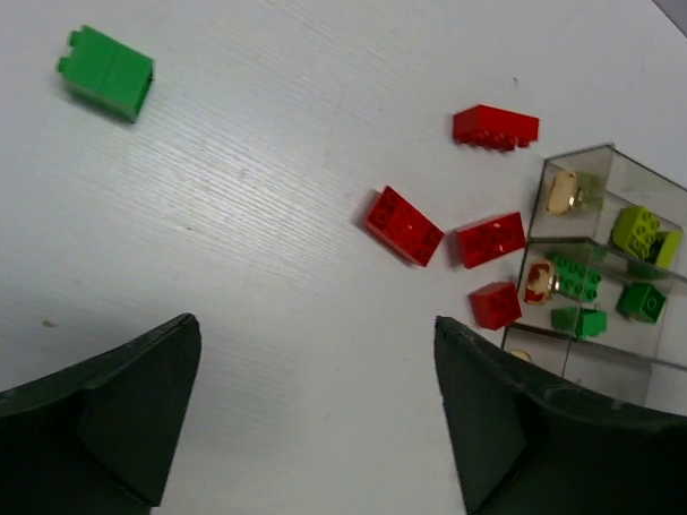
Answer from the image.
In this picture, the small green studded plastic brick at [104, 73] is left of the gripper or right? Confirmed: left.
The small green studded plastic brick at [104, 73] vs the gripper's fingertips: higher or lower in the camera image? In the camera image, the small green studded plastic brick at [104, 73] appears higher than the gripper's fingertips.
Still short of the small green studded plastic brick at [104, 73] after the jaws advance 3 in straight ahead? Yes
